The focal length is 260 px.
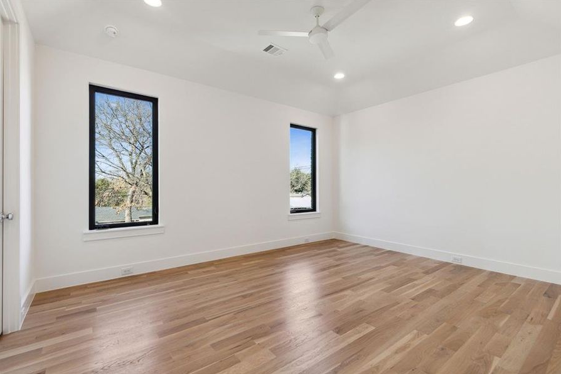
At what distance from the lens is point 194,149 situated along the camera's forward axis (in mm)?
4125

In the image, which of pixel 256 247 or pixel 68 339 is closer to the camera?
pixel 68 339

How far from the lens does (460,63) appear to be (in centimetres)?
380

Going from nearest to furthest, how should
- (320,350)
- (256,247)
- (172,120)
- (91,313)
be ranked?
(320,350) < (91,313) < (172,120) < (256,247)

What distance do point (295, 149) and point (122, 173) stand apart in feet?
10.9

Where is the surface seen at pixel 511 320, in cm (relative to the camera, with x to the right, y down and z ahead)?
(208, 120, 235)

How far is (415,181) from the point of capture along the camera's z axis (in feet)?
15.4

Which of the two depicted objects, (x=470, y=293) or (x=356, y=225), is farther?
(x=356, y=225)

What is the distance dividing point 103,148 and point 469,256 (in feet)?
18.0

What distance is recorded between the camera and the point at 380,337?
208cm

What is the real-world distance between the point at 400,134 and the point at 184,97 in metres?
3.85

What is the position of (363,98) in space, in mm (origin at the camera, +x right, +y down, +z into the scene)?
(1666, -1773, 5234)

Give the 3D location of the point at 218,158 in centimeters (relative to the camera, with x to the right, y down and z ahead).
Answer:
(-104, -47, 437)

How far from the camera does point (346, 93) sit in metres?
5.32

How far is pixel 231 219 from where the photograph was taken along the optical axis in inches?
178

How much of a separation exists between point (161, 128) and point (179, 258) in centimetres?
194

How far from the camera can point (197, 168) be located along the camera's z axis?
164 inches

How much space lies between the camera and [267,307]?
2629 mm

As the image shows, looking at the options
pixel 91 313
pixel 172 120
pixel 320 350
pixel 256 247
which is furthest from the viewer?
pixel 256 247

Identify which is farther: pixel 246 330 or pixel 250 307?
pixel 250 307

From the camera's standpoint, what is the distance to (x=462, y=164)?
4.09 metres

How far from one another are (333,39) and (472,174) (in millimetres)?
2880

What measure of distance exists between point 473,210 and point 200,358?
4178mm
